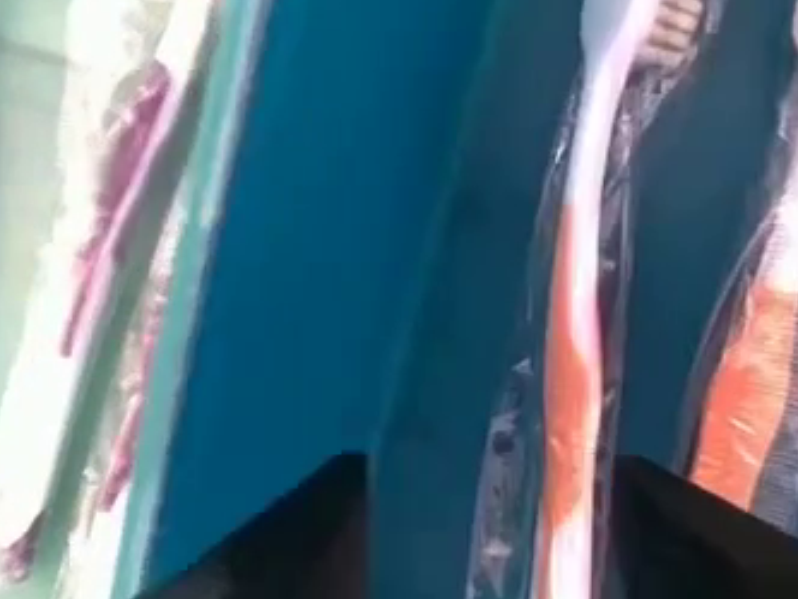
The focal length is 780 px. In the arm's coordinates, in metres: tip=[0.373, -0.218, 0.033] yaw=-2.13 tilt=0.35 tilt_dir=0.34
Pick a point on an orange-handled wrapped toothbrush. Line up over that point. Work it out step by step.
Orange-handled wrapped toothbrush: pixel (575, 374)
Going straight down, the gripper lands at: (526, 431)
Gap right in the picture: about 0.010 m
Gap up in the picture: about 0.013 m
Picture right, in the arm's axes = (cos(yaw), sin(yaw)) = (cos(-2.13), sin(-2.13)) = (-0.531, -0.848)
Picture up, in the arm's axes = (-sin(yaw), cos(yaw)) = (0.848, -0.531)
Move = gap right * picture right + gap up * picture up = 0.010 * (-0.531, -0.848) + 0.013 * (0.848, -0.531) = (0.006, -0.015) m
Target = tip + move = (0.373, -0.218) + (0.006, -0.015) = (0.379, -0.233) m
Length of the move = sqrt(0.006^2 + (-0.015)^2) = 0.016 m
Lined up before the move (within 0.02 m)? 0.016 < 0.02, so yes
